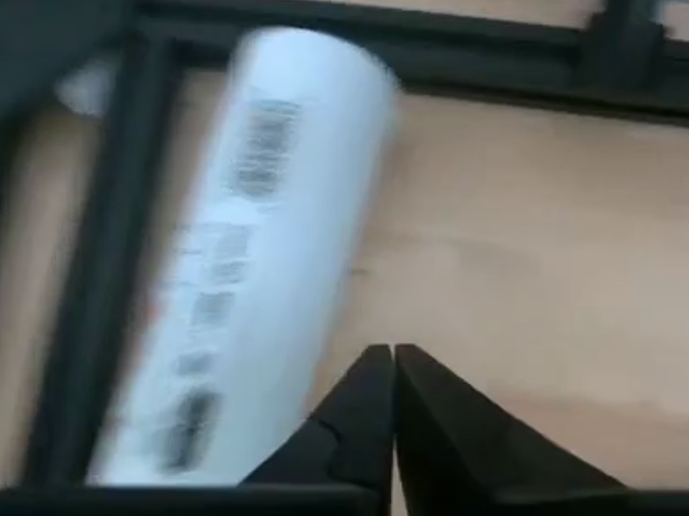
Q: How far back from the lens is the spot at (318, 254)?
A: 0.148 meters
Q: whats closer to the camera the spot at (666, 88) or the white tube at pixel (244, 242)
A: the white tube at pixel (244, 242)
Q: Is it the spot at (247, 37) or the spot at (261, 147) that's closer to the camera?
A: the spot at (261, 147)
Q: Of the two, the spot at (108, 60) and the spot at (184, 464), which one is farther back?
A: the spot at (108, 60)
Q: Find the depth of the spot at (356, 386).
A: 0.084 meters
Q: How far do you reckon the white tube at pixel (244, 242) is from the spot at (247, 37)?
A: 0.079 meters
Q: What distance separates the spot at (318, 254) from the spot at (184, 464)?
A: 0.060 meters
